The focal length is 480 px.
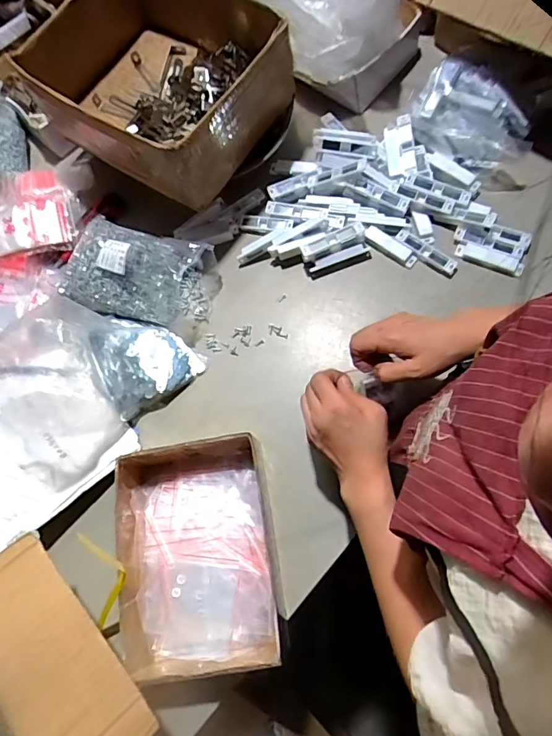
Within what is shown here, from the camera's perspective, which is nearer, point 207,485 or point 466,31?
point 207,485

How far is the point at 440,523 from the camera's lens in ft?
1.061

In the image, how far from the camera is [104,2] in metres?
0.772

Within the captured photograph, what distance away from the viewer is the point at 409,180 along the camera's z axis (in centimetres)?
69.3

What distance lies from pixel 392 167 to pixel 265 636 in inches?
26.04

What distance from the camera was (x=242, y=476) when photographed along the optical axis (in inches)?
24.18

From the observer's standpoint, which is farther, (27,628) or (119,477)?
(119,477)

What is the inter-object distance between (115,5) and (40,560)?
2.714 ft

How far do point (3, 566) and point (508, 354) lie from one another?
51.5 centimetres

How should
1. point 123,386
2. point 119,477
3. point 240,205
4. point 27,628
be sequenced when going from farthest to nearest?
point 240,205
point 123,386
point 119,477
point 27,628

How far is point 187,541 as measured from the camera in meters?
0.586

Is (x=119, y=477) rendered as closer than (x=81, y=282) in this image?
Yes

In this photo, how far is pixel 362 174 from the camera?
0.689m

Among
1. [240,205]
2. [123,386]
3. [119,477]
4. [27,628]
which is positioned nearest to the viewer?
[27,628]

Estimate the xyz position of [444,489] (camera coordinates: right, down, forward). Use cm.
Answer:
(12.0, 8.7, 33.9)

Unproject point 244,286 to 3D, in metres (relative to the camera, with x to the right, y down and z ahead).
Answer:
(-0.048, -0.122, 0.716)

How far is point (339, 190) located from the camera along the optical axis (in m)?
0.713

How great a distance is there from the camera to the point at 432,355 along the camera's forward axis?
0.501 metres

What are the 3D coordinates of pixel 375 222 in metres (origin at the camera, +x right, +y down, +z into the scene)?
(0.146, -0.214, 0.699)

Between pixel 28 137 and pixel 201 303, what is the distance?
0.454 meters

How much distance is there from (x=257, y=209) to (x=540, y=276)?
417 millimetres

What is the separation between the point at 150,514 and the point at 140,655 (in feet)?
0.517

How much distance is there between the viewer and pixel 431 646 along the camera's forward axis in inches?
14.18
